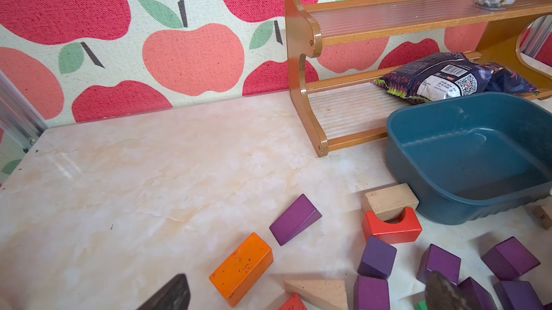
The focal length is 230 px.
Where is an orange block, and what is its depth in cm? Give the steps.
Pixel: (249, 261)
Edge pixels: (229, 256), (255, 281)
Apparent span = sqrt((255 - 229)^2 + (281 - 256)^2) = 36 px
Real span: about 3.7 cm
Distance = focal length * real span / apparent span = 230 * 3.7 / 36 = 23.6 cm
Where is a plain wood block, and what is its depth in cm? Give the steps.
Pixel: (388, 201)
Edge pixels: (363, 210), (414, 195)
Apparent span = sqrt((414 - 363)^2 + (210 - 195)^2) = 53 px
Real span: about 6.6 cm
Distance = focal length * real span / apparent span = 230 * 6.6 / 53 = 28.6 cm
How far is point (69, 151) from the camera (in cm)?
39.4
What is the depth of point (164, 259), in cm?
27.0
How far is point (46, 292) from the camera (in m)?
0.248
